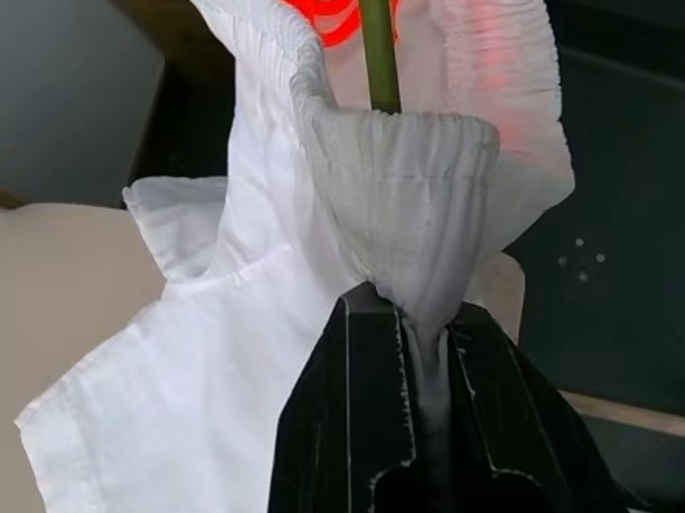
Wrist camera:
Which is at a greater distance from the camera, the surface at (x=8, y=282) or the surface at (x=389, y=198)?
The surface at (x=8, y=282).
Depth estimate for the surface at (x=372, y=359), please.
69 mm.
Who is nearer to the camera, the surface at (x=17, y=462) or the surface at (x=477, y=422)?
The surface at (x=477, y=422).
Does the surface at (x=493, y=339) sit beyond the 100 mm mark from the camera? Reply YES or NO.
NO.
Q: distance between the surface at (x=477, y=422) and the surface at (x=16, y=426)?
370 mm.
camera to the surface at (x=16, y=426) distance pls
360 mm.
